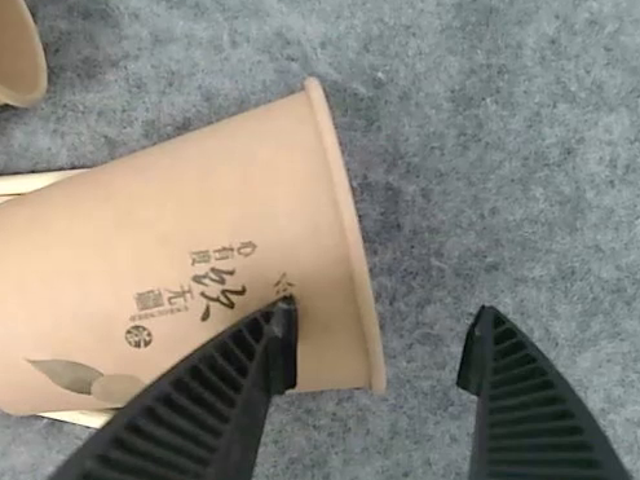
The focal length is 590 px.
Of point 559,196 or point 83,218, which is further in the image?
point 559,196

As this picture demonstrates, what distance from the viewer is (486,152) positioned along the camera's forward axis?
177 mm

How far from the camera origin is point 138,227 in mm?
135

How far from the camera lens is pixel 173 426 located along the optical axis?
0.306ft

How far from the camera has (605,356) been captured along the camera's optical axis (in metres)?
0.18

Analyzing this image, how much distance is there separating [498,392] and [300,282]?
1.92 inches

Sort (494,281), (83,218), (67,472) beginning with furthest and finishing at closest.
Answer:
(494,281) → (83,218) → (67,472)

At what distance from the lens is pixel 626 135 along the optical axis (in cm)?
18.0

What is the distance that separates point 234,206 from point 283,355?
0.113 feet

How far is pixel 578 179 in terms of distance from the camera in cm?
17.8

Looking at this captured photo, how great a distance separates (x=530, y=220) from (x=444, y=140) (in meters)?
0.04

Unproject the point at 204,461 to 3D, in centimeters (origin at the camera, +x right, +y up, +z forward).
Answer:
(-1.7, -3.3, 8.8)

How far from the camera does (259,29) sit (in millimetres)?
174

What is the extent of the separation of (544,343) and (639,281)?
3.5cm

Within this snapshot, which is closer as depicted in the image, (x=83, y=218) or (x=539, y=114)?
(x=83, y=218)

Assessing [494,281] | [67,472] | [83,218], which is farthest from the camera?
[494,281]

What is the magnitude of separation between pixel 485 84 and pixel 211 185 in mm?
94

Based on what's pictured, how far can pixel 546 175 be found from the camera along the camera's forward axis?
178 mm

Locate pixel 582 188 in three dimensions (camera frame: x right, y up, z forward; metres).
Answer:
(0.079, 0.016, 0.178)

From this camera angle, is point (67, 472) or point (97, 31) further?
point (97, 31)

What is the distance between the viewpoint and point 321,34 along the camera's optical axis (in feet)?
0.57

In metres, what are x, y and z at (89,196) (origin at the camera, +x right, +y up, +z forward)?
(-0.056, 0.011, 0.142)

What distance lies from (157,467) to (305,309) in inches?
2.22
